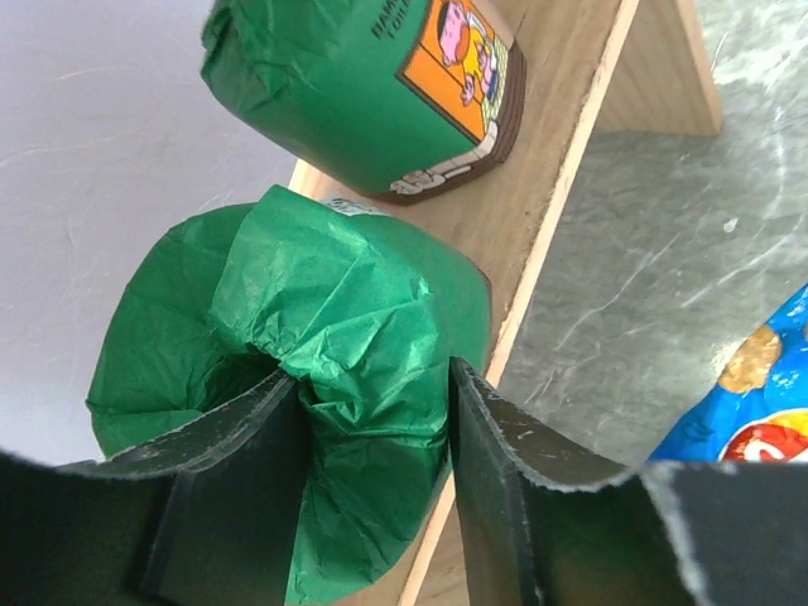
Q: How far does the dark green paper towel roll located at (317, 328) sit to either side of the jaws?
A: 1.5 cm to the left, roughly.
